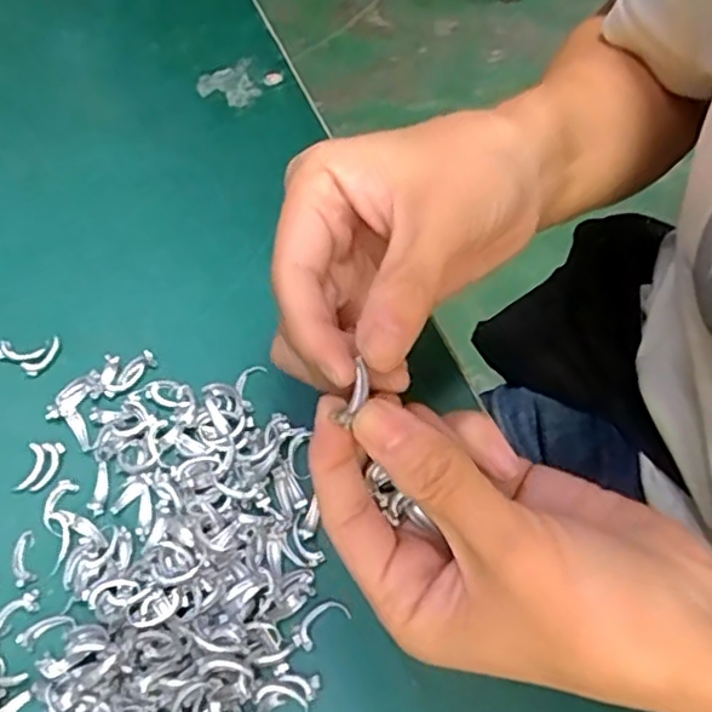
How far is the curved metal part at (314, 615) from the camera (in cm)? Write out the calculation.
Endpoints: (295, 643), (343, 604)
Physical size ≈ 2.3 cm
Size in the image = √((343 − 295)² + (643 − 604)²) = 62 px
Focal length ≈ 750 px
Distance from the camera = focal length × physical size ÷ size in the image = 750 × 2.3 ÷ 62 = 27.8 cm
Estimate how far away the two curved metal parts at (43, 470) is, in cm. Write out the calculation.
Endpoints: (49, 442), (32, 492)
Physical size ≈ 2.2 cm
Size in the image = √((49 − 32)² + (492 − 442)²) = 53 px
Distance from the camera = focal length × physical size ÷ size in the image = 750 × 2.2 ÷ 53 = 31.1 cm
